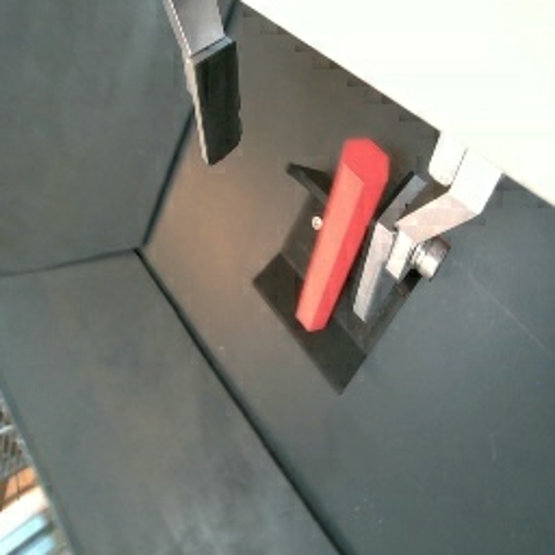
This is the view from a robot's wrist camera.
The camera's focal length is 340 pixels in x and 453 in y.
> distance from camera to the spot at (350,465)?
Approximately 13.9 in.
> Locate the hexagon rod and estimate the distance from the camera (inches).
(334,235), 9.4 in
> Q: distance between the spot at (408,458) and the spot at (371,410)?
Approximately 1.8 in.
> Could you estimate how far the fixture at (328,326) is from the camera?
Approximately 13.1 in.
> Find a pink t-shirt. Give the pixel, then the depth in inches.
Not visible.
